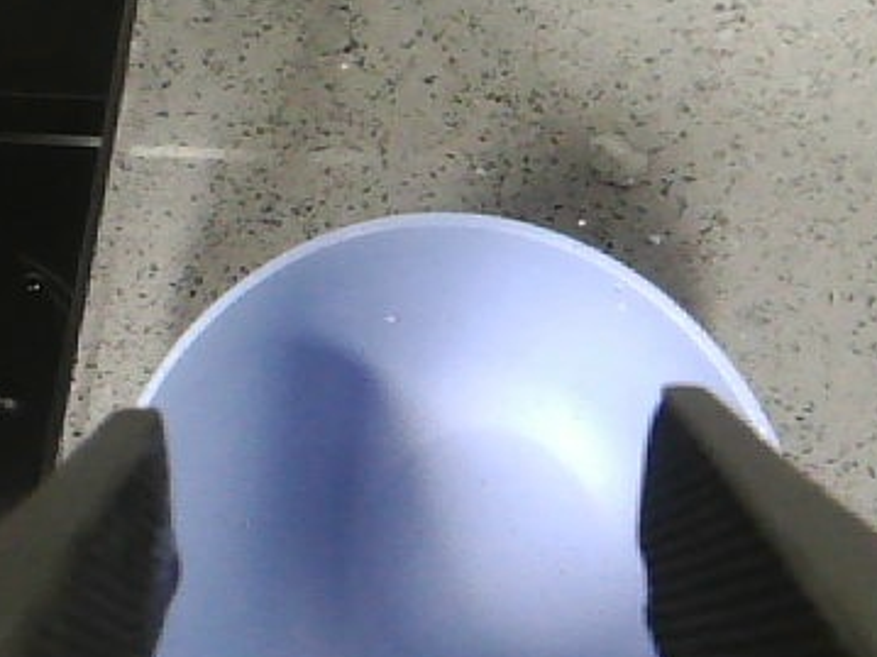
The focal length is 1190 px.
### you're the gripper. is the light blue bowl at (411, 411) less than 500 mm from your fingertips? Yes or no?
Yes.

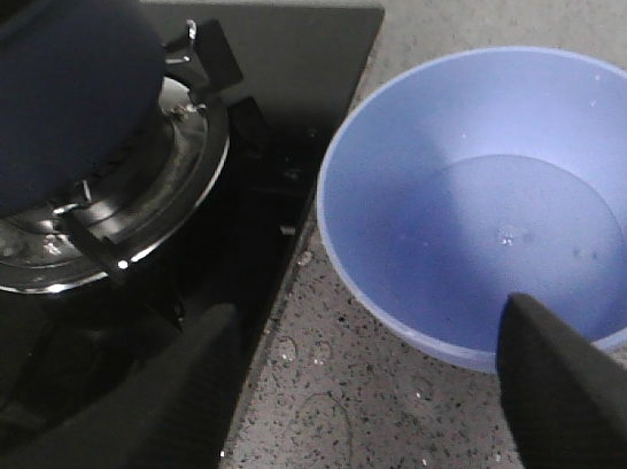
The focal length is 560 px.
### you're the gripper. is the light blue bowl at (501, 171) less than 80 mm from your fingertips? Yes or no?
No.

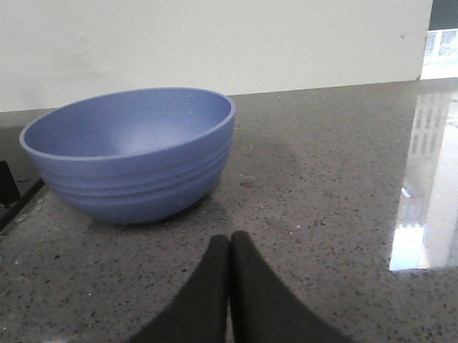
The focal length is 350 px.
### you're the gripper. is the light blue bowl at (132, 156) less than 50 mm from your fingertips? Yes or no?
No.

